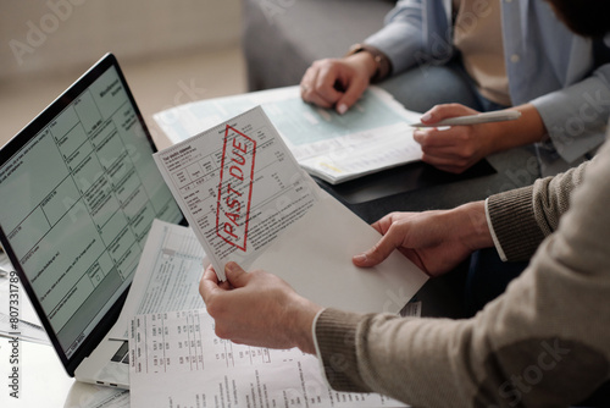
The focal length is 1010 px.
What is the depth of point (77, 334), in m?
0.990
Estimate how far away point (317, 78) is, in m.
1.386
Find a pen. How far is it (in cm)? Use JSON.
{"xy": [475, 119], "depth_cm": 119.9}
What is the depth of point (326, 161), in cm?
124.2
